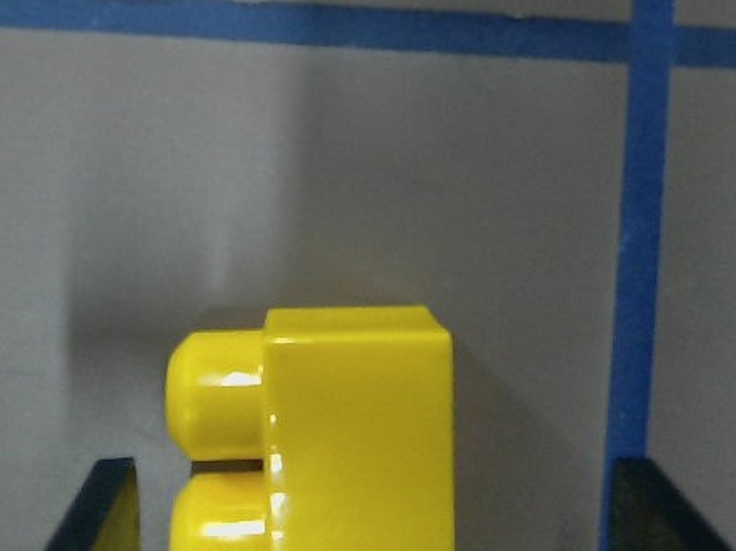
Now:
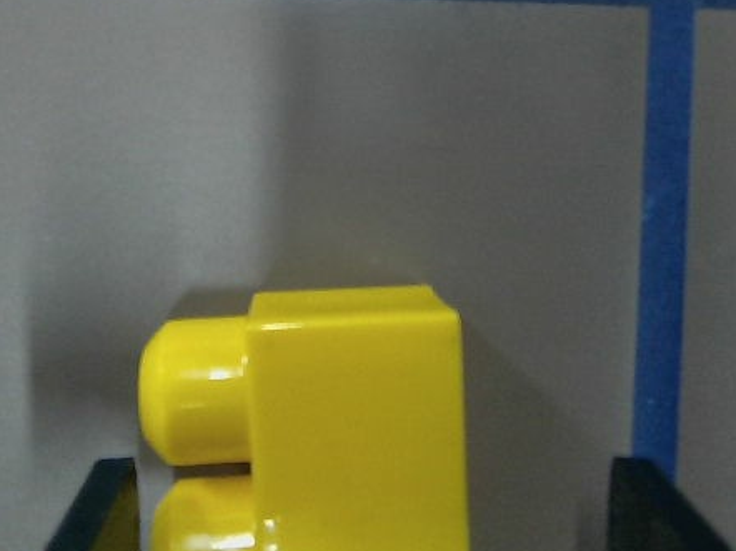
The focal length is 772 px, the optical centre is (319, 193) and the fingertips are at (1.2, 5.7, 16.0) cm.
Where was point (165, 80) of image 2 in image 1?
[195, 119]
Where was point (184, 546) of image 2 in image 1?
[200, 532]
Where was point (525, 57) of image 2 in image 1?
[516, 106]
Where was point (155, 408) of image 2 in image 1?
[180, 409]
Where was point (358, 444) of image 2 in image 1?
[357, 447]
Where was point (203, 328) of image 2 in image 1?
[225, 340]
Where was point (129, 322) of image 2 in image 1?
[157, 330]
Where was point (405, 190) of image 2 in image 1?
[406, 220]
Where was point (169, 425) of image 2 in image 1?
[191, 424]
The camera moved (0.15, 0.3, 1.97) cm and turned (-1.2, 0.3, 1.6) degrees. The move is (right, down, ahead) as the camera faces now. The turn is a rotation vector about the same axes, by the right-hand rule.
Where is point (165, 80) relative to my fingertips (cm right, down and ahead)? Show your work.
Match in image 1: (195, 119)
Lens distortion: small
With the camera's turn undone = (195, 119) rotated by (1.2, -0.3, -1.6) degrees = (188, 106)
Disparity in y = 106 − 80 = 26 px
Pixels from centre = 106 − 193 = -87 px
Depth = (focal length × move down − pixels from centre × move ahead) ÷ disparity = (772 × 0.3 − (-87) × 1.97) ÷ 26 = (231.6 − (-171.39)) ÷ 26 = 402.99 ÷ 26 = 15.5 cm
Right of the camera = (x − centre x) × depth ÷ focal length = (165 − 319) × 15.5 ÷ 772 = -3.1 cm
Down from the camera = (y − centre y) × depth ÷ focal length = (80 − 193) × 15.5 ÷ 772 = -2.3 cm
From the fingertips = (right, down, depth) − fingertips = (-3.1, -2.3, 15.5) − (1.2, 5.7, 16.0) = (-4.3, -8.0, -0.5) cm
If I closed now, would that point be between the fingertips? no
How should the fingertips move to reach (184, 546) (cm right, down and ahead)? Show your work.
Match in image 1: (200, 532)
Lens distortion: small
With the camera's turn undone = (200, 532) rotated by (1.2, -0.3, -1.6) degrees = (206, 516)
Disparity in y = 516 − 546 = -30 px
Pixels from centre = 516 − 193 = 323 px
Depth = (focal length × move down − pixels from centre × move ahead) ÷ disparity = (772 × 0.3 − 323 × 1.97) ÷ (-30) = (231.6 − 636.31) ÷ (-30) = -404.71 ÷ (-30) = 13.5 cm
Right of the camera = (x − centre x) × depth ÷ focal length = (184 − 319) × 13.5 ÷ 772 = -2.4 cm
Down from the camera = (y − centre y) × depth ÷ focal length = (546 − 193) × 13.5 ÷ 772 = 6.2 cm
From the fingertips = (right, down, depth) − fingertips = (-2.4, 6.2, 13.5) − (1.2, 5.7, 16.0) = (-3.6, 0.5, -2.5) cm
If I closed now, would that point be between the fingertips? maybe
